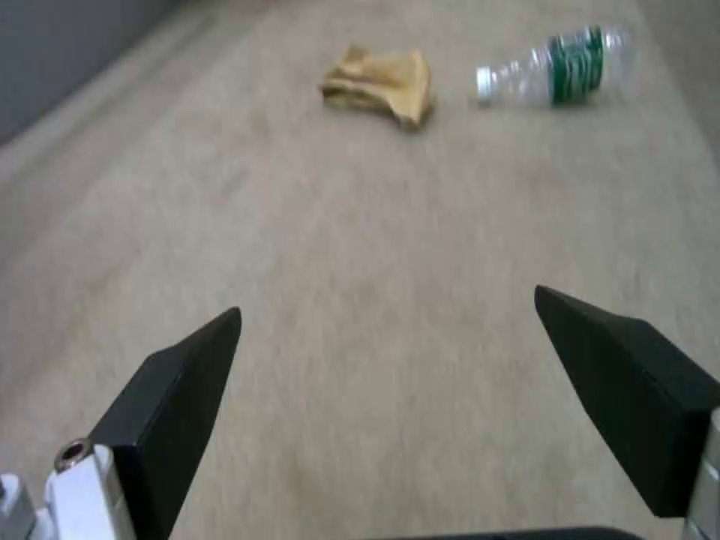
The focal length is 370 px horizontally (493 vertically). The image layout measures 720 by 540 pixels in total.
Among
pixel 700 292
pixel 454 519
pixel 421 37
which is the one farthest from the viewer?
pixel 421 37

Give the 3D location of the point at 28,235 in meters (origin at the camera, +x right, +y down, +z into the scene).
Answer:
(-0.450, -0.030, 0.498)

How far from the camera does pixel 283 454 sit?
0.268 meters

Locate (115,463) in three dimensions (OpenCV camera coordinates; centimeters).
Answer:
(-4.8, 2.9, 7.1)

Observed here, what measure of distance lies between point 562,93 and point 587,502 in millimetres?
383

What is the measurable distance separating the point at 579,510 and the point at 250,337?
0.873 feet

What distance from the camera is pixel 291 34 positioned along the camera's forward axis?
821 mm

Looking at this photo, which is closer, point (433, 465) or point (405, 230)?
point (433, 465)

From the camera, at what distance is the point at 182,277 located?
39.8 centimetres

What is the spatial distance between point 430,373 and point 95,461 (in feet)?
0.812

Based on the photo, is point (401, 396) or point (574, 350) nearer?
point (574, 350)

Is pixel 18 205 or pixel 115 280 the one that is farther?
pixel 18 205

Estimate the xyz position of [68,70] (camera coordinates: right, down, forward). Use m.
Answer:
(-0.637, -0.319, 0.803)

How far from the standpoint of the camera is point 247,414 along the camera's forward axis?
0.956 ft

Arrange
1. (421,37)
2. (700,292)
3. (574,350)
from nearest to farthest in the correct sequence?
(574,350)
(700,292)
(421,37)

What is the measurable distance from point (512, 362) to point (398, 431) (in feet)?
0.320

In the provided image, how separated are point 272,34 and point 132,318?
0.640 m

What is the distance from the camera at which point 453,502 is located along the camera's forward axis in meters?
0.234

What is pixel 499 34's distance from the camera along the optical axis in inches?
25.53

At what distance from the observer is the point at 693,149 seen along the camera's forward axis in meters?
0.394

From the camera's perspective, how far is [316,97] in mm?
611

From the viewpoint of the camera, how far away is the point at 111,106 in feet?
2.395

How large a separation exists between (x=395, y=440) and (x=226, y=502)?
0.398 feet
